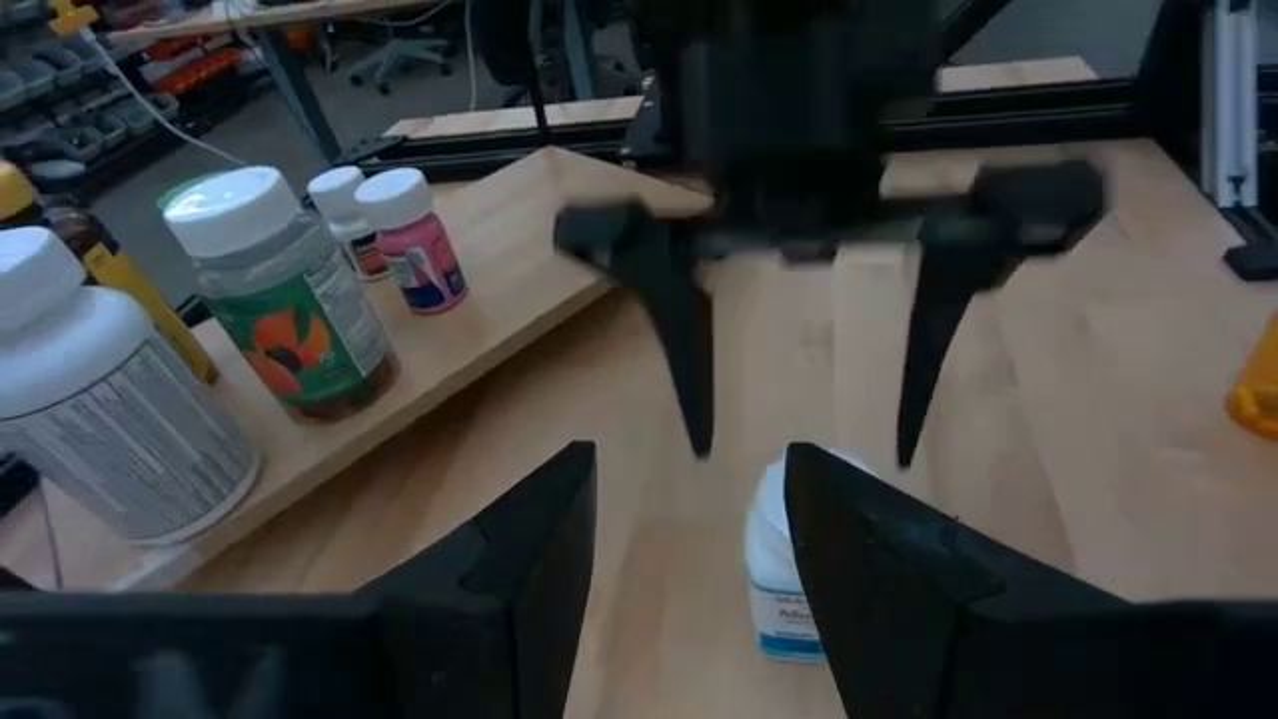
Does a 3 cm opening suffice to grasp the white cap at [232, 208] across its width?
no
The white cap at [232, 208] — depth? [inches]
approximately 10.0 in
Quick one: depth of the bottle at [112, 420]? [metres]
approximately 0.242 m
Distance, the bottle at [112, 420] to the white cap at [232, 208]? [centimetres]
approximately 9.2 cm
